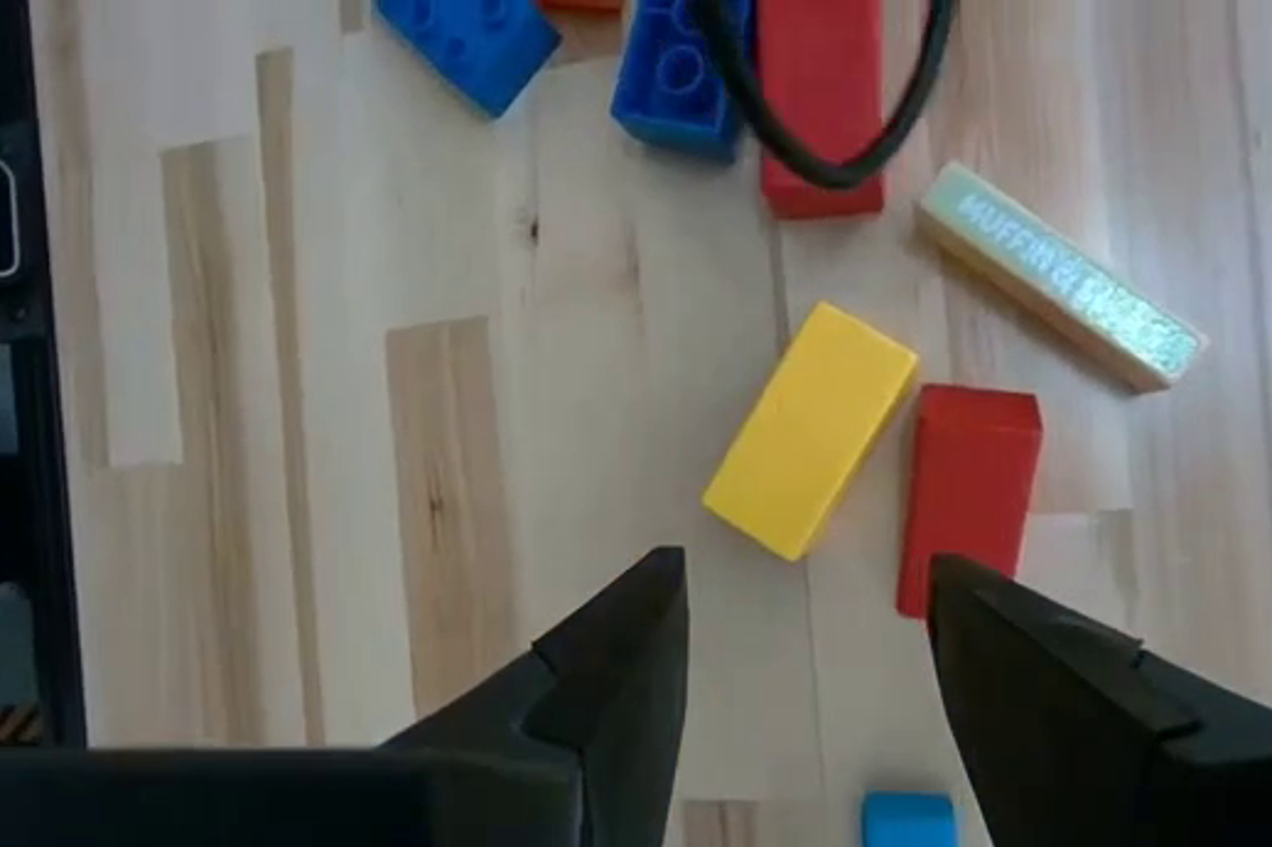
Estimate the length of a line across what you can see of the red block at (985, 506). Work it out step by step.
True size ≈ 2.9 cm
Edges: (910, 499), (1027, 511)
Size in pixels = √((1027 - 910)² + (511 - 499)²) = 118 px
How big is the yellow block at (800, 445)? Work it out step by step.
True size ≈ 5.9 cm
Edges: (747, 533), (871, 329)
Size in pixels = √((871 - 747)² + (533 - 329)²) = 239 px
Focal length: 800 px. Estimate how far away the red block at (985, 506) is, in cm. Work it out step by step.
Depth = focal length × true size / size in pixels = 800 × 2.9 / 118 = 19.7 cm
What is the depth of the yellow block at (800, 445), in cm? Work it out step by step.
Depth = focal length × true size / size in pixels = 800 × 5.9 / 239 = 19.7 cm
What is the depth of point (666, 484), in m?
0.238
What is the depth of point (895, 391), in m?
0.193
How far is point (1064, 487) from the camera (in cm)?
21.1
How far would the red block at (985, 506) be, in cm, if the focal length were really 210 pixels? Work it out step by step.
Depth = focal length × true size / size in pixels = 210 × 2.9 / 118 = 5.2 cm
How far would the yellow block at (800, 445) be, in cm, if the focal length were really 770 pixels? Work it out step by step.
Depth = focal length × true size / size in pixels = 770 × 5.9 / 239 = 19.0 cm
